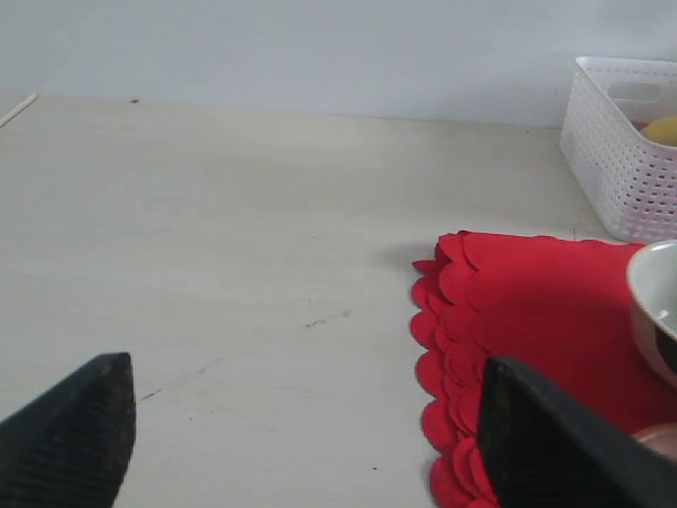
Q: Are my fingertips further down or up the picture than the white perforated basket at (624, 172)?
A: The fingertips are further down in the picture.
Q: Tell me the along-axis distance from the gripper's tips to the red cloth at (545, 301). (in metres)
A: Roughly 0.234 metres ahead of the tips.
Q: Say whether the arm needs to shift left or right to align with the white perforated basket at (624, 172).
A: Right!
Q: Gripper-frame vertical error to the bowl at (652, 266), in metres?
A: Move the gripper 0.060 metres down.
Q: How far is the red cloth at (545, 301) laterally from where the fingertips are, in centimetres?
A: 15.4 centimetres right, approximately.
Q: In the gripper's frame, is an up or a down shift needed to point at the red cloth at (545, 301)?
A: Go down.
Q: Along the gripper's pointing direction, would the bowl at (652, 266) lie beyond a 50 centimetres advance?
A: no
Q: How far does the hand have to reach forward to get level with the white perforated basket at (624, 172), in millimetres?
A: 310 millimetres ahead.
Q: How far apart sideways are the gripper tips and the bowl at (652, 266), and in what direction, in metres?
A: About 0.204 metres right, I think.
